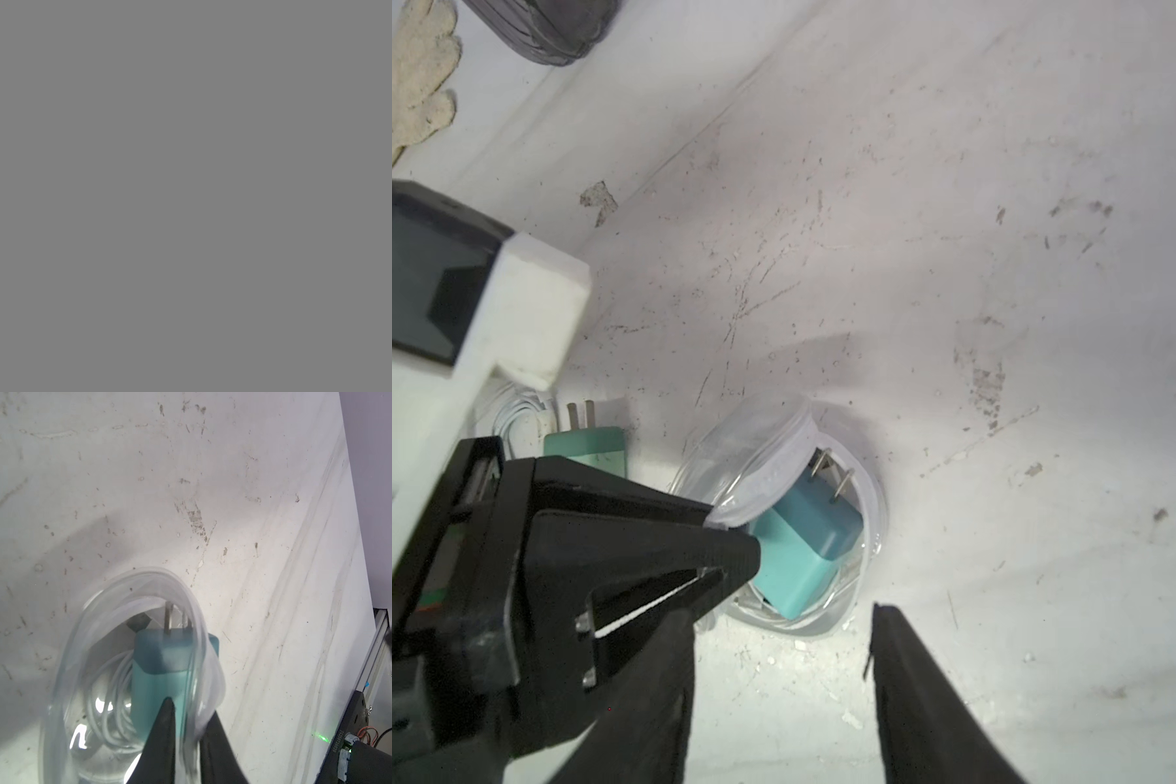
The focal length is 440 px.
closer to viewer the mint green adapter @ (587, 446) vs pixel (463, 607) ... Pixel (463, 607).
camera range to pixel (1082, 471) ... 17.4 cm.
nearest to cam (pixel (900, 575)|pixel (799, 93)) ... Pixel (900, 575).
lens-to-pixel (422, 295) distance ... 9.0 cm.
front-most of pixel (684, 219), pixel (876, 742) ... Pixel (876, 742).
